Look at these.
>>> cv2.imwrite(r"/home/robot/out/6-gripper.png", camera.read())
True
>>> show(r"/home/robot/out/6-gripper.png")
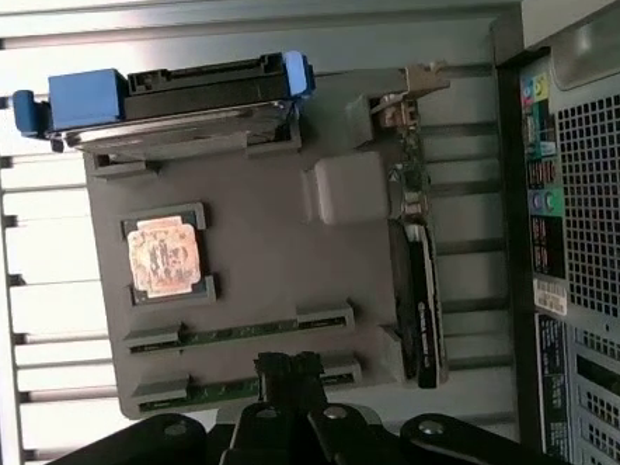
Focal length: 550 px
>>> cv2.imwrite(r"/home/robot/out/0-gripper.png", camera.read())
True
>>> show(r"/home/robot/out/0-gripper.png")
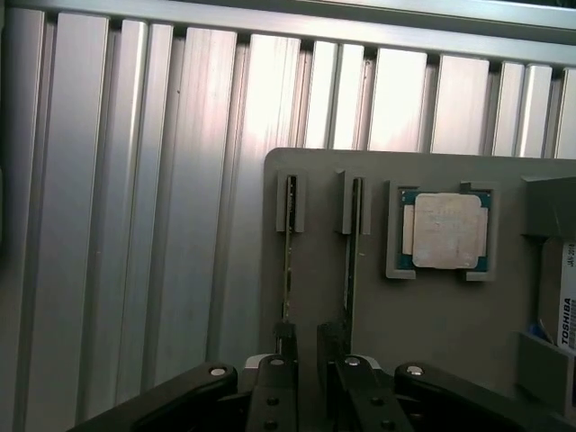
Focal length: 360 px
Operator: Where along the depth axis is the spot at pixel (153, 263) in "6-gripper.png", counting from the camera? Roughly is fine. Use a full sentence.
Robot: Measured from the camera, the spot at pixel (153, 263) in "6-gripper.png" is 344 mm away.
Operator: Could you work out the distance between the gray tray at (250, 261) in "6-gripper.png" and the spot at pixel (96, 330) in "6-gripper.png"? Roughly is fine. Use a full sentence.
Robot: The distance from the gray tray at (250, 261) in "6-gripper.png" to the spot at pixel (96, 330) in "6-gripper.png" is 115 mm.
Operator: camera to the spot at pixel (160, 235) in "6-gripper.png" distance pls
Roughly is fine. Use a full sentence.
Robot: The range from the camera to the spot at pixel (160, 235) in "6-gripper.png" is 344 mm.
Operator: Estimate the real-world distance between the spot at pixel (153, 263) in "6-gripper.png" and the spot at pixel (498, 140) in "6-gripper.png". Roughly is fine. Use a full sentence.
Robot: From the spot at pixel (153, 263) in "6-gripper.png" to the spot at pixel (498, 140) in "6-gripper.png" it is 237 mm.
